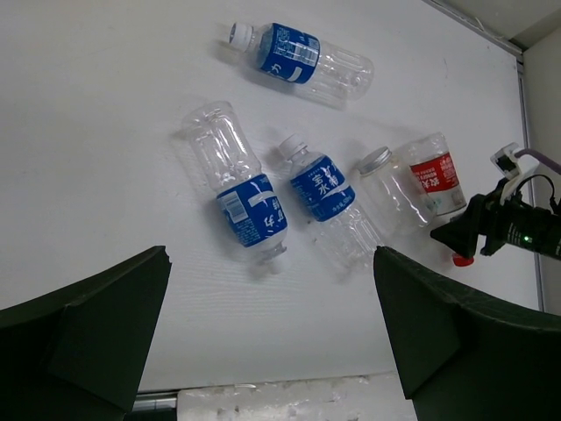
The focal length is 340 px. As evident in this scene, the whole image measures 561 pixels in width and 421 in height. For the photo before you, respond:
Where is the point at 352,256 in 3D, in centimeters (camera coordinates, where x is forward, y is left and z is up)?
(50.5, -10.3, -6.1)

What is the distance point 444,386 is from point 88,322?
0.306 feet

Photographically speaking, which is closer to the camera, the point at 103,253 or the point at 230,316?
the point at 103,253

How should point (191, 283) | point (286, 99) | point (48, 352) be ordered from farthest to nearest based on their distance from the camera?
point (286, 99)
point (191, 283)
point (48, 352)

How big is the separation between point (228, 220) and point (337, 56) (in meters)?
0.282

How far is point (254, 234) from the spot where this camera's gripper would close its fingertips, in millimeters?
235

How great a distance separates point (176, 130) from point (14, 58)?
0.169 meters

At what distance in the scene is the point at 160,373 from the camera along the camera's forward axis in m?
0.365

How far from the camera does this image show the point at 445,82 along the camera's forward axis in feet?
2.214

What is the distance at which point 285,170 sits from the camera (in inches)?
18.68

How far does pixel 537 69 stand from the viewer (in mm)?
841

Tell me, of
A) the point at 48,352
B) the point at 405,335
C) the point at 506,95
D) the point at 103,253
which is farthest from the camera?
the point at 506,95

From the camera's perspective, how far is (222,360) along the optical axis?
396 mm

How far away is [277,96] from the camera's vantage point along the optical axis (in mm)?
487

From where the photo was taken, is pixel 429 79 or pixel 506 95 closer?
pixel 429 79

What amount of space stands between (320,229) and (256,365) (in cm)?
19.7

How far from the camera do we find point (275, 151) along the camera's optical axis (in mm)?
471

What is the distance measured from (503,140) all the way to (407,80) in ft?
0.963

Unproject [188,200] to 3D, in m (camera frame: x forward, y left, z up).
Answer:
(0.406, 0.112, 0.018)

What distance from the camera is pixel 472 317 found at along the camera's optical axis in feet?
0.236

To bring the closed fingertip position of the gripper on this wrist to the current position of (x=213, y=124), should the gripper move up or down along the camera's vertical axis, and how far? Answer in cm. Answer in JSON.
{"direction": "up", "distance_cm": 11.9}

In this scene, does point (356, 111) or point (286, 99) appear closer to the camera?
point (286, 99)

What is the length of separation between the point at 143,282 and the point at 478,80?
0.831 metres

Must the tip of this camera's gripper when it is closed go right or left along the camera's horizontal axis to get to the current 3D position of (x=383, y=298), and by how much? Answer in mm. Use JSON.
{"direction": "right", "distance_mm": 46}

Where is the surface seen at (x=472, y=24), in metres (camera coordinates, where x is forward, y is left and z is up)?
(0.767, -0.427, 0.432)

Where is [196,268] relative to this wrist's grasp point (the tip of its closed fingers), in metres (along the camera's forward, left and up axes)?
(0.249, 0.095, -0.046)

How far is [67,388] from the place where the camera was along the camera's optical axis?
8.1 centimetres
